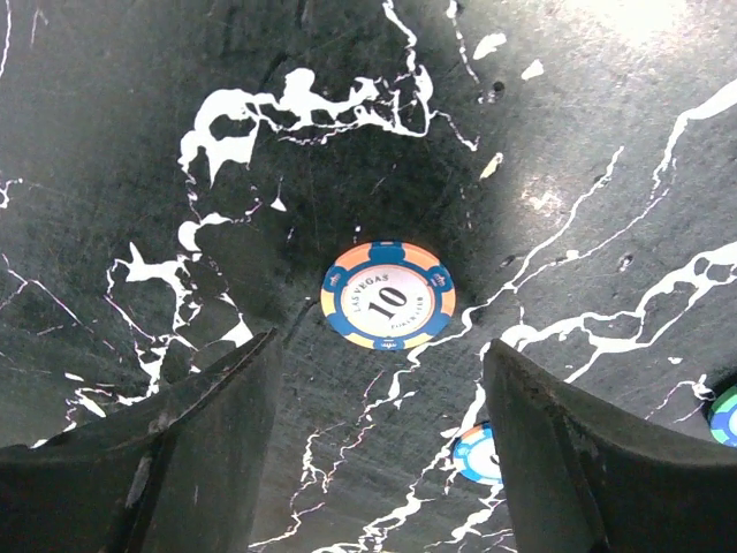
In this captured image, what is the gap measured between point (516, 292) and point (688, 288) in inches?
2.00

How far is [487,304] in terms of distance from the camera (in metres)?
0.151

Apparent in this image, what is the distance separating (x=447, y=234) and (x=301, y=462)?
12.3 cm

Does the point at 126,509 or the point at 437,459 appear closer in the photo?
the point at 126,509

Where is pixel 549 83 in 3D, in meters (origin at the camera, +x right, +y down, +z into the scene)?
(0.041, -0.044, 0.112)

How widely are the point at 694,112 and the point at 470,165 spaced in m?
0.053

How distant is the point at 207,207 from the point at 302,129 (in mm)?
35

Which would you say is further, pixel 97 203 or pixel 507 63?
pixel 97 203

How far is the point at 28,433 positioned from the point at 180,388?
0.495ft

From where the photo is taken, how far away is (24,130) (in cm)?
12.6

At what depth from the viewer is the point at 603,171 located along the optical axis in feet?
0.405

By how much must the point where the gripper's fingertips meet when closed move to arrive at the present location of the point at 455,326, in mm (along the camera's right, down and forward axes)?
(24, -3, 8)

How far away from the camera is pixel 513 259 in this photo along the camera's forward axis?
14.1cm

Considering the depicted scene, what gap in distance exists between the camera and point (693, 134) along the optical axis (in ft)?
0.382

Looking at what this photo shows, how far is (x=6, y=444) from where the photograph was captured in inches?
8.21

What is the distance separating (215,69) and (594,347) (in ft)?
0.449

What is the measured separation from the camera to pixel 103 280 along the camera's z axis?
154 mm

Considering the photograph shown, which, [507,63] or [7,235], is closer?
[507,63]

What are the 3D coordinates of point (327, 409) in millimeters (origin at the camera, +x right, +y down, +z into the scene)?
(-15, 49, 185)

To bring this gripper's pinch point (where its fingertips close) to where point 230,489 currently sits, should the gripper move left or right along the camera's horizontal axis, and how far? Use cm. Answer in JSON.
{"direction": "left", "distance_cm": 3.1}

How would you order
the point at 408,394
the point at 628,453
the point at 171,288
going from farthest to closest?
the point at 408,394
the point at 171,288
the point at 628,453

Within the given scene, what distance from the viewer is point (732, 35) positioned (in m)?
0.103

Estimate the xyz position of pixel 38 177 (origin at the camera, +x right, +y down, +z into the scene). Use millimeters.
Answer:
(-87, -26, 134)

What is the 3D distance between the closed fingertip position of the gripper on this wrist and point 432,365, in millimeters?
29

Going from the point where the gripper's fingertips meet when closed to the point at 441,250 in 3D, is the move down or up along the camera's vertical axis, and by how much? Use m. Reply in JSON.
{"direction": "up", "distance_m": 0.026}

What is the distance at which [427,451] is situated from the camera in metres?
0.197

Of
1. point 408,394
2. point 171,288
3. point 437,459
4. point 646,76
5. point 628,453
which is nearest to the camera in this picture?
point 628,453
